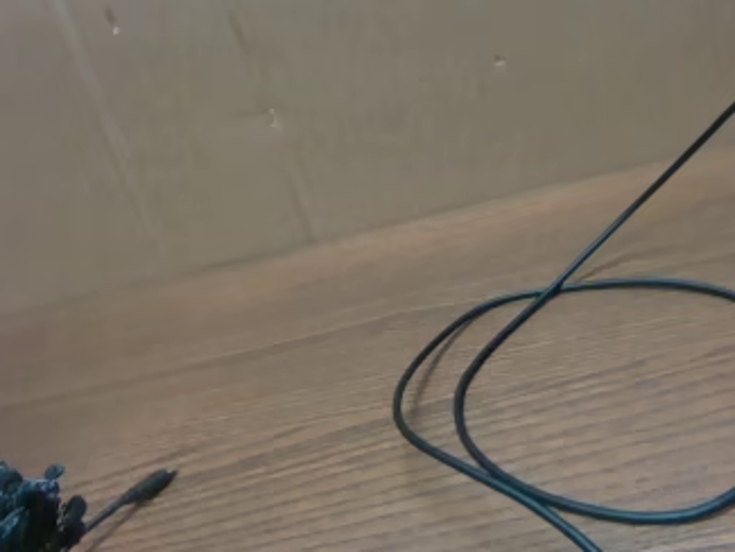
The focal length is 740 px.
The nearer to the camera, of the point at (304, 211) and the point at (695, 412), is the point at (695, 412).
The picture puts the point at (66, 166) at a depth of 66.2 centimeters.
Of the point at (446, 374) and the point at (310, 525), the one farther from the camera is the point at (446, 374).
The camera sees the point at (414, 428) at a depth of 39.9 centimeters.
